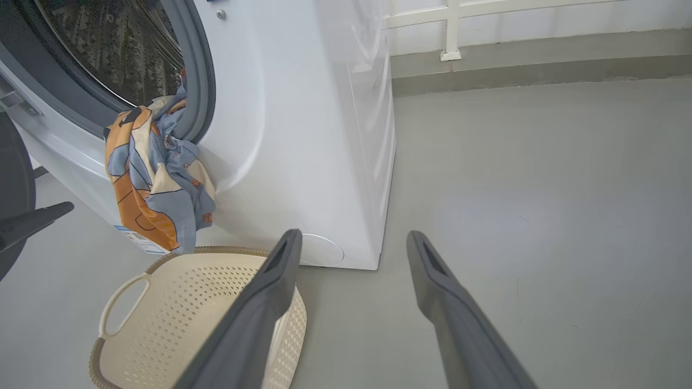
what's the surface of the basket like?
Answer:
it's covered in lots of small holes.
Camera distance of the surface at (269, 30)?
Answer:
roughly 22.4 cm
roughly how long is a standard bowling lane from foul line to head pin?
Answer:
about 18 metres (60 feet)
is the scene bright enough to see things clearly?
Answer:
yes, it's evenly lit and things are easy to make out.
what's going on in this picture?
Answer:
a gripper is pointed at the floor beside an open white front-loading washing machine, with a colourful cloth hanging out of its door and a beige basket below.
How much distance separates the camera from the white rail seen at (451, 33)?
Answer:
roughly 88.1 cm
